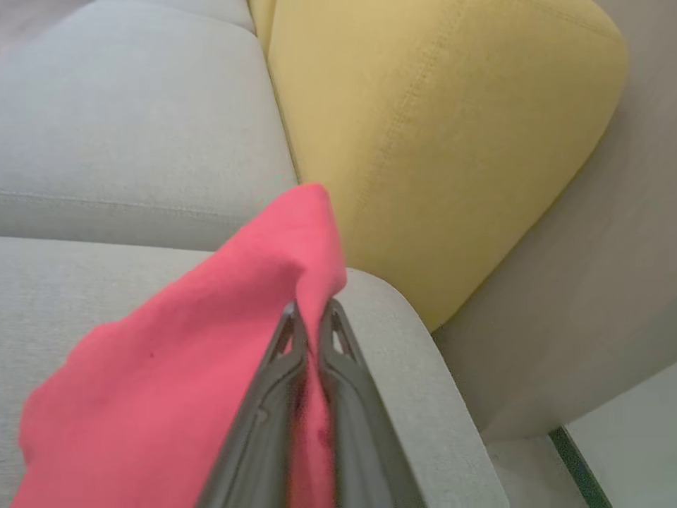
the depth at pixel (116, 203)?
42.3 centimeters.
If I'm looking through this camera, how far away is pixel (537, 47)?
36.9 centimeters.
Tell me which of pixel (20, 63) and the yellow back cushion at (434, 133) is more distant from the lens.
Pixel (20, 63).
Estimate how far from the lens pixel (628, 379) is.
58.7 centimeters.
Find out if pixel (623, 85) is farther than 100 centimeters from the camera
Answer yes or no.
No.
